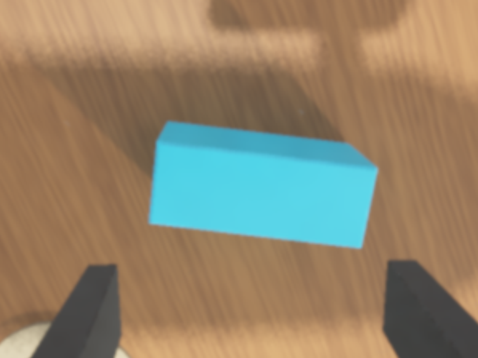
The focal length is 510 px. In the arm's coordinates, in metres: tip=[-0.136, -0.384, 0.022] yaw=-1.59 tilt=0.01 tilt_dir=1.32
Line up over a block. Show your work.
Block: pixel (261, 184)
Going straight down, the gripper lands at: (238, 196)
Offset right in the picture: about 0.010 m
Offset up in the picture: about 0.006 m
Picture right, in the arm's axes = (cos(yaw), sin(yaw)) = (cos(-1.59), sin(-1.59)) = (-0.019, -1.000)
Picture up, in the arm's axes = (-sin(yaw), cos(yaw)) = (1.000, -0.019)
Move = offset right * picture right + offset up * picture up = 0.010 * (-0.019, -1.000) + 0.006 * (1.000, -0.019) = (0.006, -0.010) m
Goal = tip + move = (-0.136, -0.384) + (0.006, -0.010) = (-0.130, -0.394) m
Length of the move = sqrt(0.006^2 + (-0.010)^2) = 0.012 m
Lined up to begin with (within 0.02 m)? 0.012 < 0.02, so yes
